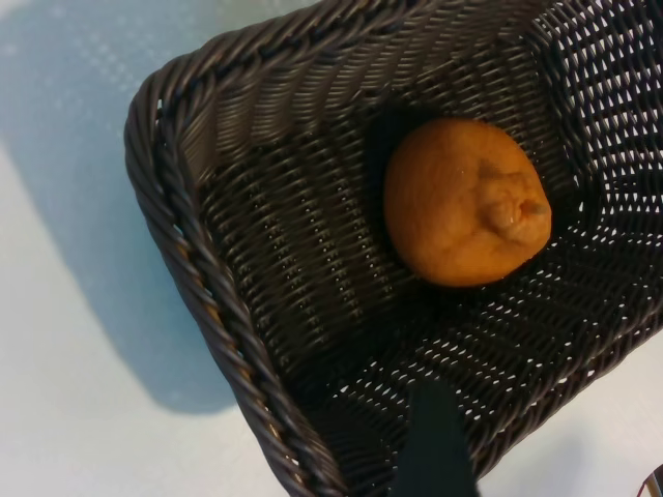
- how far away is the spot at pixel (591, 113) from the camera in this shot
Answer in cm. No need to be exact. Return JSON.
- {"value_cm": 37}
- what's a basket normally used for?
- holding or carrying items
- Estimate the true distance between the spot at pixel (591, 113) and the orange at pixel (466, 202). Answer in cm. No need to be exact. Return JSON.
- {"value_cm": 15}
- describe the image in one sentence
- A single orange citrus fruit with a knobby stem end sits inside a dark brown wicker basket on a pale surface.
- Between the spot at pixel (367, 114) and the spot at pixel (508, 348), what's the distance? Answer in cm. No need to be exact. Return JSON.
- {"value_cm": 15}
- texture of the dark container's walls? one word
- woven
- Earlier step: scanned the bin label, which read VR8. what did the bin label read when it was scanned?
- The bin label read VR8.
